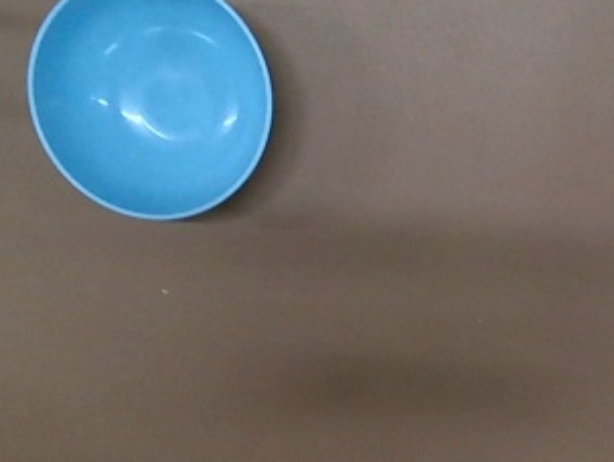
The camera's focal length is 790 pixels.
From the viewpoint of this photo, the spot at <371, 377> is 51.8 centimetres away.
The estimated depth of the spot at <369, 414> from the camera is 52.3 centimetres.
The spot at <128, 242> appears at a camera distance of 52.7 centimetres.
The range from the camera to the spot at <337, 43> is 48.5 centimetres.
